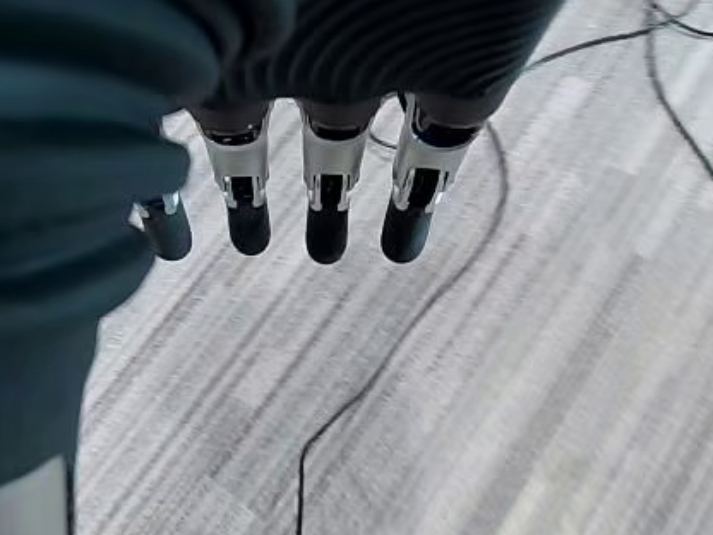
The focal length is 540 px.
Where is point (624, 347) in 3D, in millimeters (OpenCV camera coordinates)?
(317, 99, 686)

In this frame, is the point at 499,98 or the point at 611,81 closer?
the point at 499,98

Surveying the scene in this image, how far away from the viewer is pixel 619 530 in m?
0.601

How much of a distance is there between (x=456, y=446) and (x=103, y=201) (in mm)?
604

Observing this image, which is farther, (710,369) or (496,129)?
(496,129)

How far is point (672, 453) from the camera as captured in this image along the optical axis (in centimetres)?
64.1

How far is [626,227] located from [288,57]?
29.36 inches

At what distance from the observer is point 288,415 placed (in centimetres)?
60.9

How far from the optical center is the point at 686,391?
67.1 centimetres

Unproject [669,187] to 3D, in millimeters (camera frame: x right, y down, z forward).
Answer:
(399, -97, 778)

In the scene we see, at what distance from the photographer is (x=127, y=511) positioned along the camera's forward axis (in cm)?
55.1

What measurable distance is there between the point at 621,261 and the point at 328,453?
0.438 m

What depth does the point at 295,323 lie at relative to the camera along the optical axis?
656 mm

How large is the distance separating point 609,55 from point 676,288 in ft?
1.148

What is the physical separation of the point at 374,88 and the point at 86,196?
55 millimetres

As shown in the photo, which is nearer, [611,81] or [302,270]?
[302,270]

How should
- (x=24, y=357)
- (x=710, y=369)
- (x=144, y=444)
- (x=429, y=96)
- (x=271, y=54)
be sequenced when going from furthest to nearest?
(x=710, y=369) → (x=144, y=444) → (x=429, y=96) → (x=271, y=54) → (x=24, y=357)

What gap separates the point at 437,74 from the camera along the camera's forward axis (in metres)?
0.099

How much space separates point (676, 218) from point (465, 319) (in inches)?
12.15

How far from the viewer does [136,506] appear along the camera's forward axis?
1.816 ft

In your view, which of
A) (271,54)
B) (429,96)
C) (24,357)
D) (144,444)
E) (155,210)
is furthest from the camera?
(144,444)

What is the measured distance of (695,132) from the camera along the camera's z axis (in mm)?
812

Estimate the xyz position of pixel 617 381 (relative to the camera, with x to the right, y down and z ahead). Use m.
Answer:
(0.304, 0.137, 0.667)
